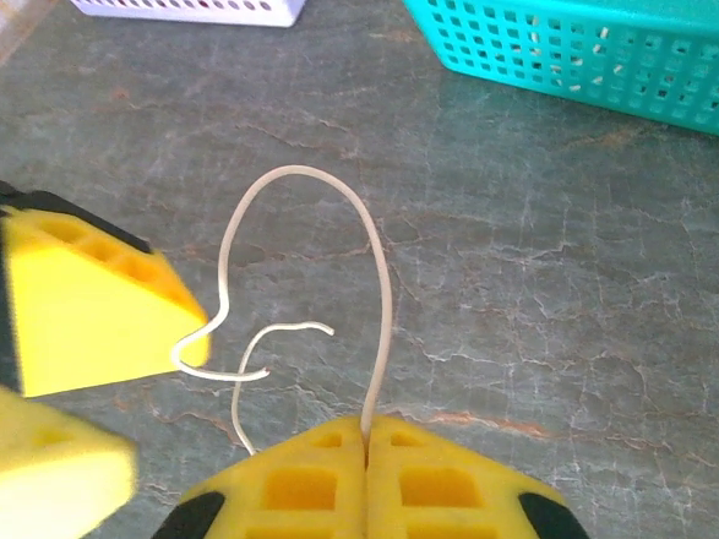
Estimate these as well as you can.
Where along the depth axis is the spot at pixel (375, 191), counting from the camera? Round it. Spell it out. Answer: twenty-nine centimetres
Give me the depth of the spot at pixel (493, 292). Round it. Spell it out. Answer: twenty-five centimetres
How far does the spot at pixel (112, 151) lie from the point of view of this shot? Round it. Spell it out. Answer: thirty-eight centimetres
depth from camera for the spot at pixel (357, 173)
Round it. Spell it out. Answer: thirty centimetres
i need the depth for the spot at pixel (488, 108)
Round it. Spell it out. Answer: twenty-nine centimetres
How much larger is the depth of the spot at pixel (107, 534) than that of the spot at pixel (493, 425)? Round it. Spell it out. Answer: three centimetres
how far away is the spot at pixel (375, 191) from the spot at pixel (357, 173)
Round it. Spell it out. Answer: two centimetres
